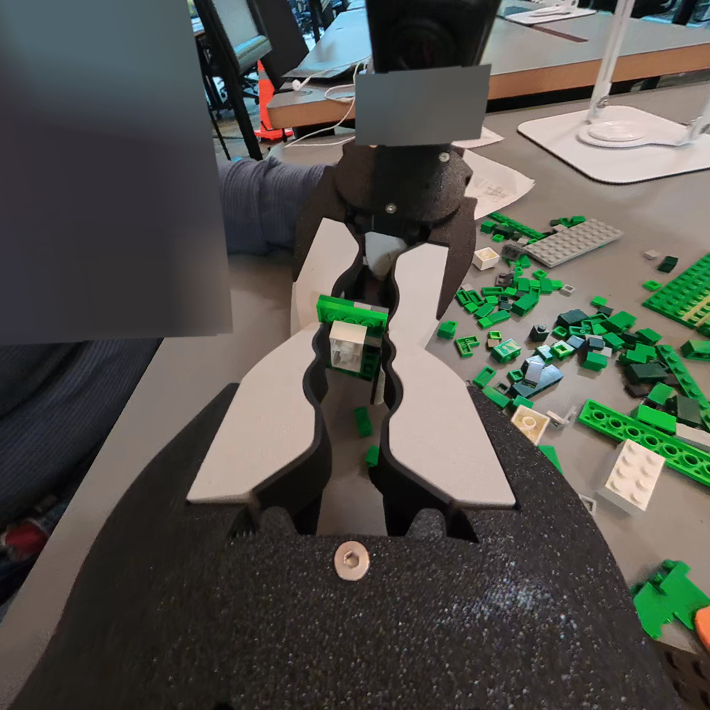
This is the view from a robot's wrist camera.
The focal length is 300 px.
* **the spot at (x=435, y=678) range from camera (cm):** 4
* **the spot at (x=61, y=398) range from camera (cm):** 24
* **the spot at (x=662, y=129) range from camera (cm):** 38
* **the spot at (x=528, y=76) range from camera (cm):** 48
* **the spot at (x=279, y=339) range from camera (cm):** 25
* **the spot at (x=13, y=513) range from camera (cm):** 23
